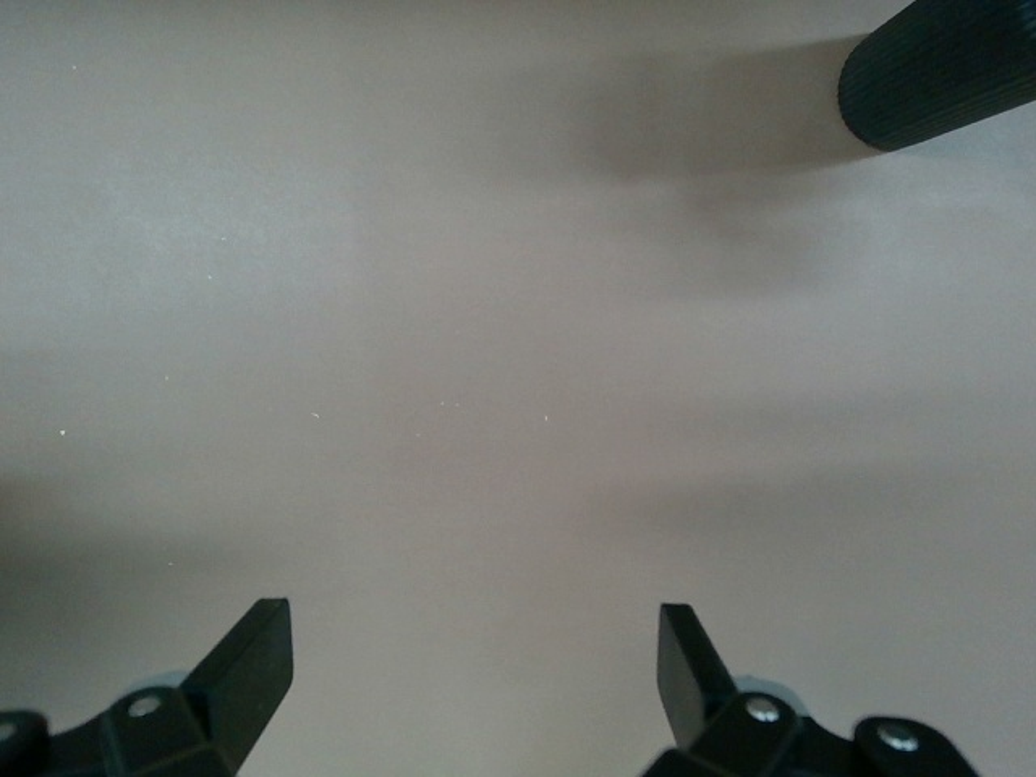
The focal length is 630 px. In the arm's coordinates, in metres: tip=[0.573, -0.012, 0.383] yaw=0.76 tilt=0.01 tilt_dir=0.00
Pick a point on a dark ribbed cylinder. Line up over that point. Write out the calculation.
Dark ribbed cylinder: at (951, 63)
Where the gripper would land: (500, 404)
Error right in the image ≈ 0.284 m
Error up in the image ≈ 0.229 m
Image right, in the arm's axes = (cos(yaw), sin(yaw)) = (cos(0.76), sin(0.76)) = (0.725, 0.689)
Image up, in the arm's axes = (-sin(yaw), cos(yaw)) = (-0.689, 0.725)
Move = error right × image right + error up × image up = 0.284 × (0.725, 0.689) + 0.229 × (-0.689, 0.725) = (0.048, 0.362) m
Target = tip + move = (0.573, -0.012) + (0.048, 0.362) = (0.621, 0.350) m
Length of the move = √(0.048² + 0.362²) = 0.365 m
Already lined up (within 0.02 m)? 0.365 ≥ 0.02, so no
